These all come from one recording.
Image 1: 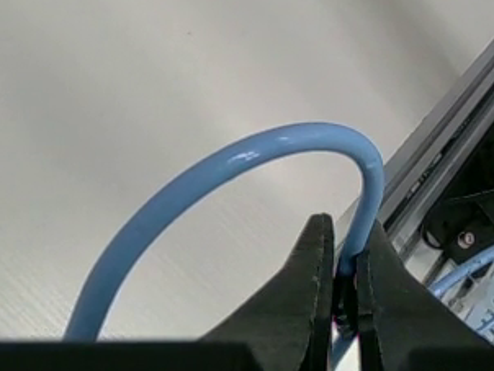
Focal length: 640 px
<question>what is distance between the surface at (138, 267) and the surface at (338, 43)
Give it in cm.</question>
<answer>24.1 cm.</answer>
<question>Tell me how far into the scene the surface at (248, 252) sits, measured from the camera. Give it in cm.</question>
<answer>43.5 cm.</answer>
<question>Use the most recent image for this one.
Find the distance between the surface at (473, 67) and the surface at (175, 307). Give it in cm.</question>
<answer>36.2 cm.</answer>
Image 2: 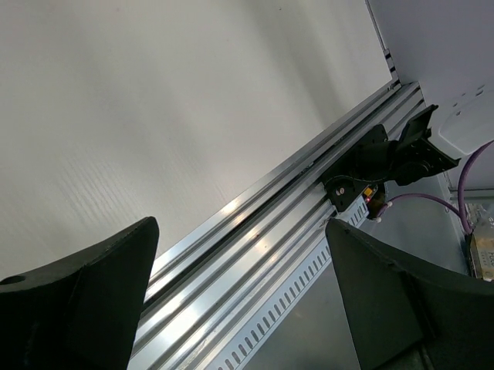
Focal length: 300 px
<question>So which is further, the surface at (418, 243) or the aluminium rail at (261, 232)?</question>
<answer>The surface at (418, 243).</answer>
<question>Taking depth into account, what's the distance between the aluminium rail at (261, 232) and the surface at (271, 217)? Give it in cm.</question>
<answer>2.4 cm.</answer>
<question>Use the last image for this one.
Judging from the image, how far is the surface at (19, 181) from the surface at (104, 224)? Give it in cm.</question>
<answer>7.4 cm.</answer>
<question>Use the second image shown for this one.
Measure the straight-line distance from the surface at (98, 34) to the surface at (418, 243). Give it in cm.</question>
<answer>65.8 cm.</answer>
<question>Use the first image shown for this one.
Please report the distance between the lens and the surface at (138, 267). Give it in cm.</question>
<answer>40.4 cm.</answer>
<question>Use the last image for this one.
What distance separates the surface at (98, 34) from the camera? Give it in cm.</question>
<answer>28.6 cm.</answer>
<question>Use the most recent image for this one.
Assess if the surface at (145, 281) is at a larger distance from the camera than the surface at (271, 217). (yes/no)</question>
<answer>No.</answer>
